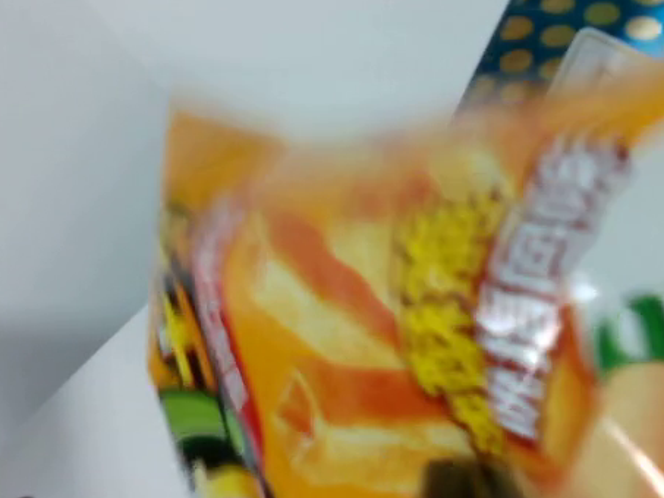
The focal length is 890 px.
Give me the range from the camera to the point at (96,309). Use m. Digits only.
1.07
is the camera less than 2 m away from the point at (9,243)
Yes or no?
yes
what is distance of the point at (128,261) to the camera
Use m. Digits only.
1.05
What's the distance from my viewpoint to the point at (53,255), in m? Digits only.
1.01
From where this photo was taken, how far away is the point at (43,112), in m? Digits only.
0.93
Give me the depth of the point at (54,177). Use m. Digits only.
0.96
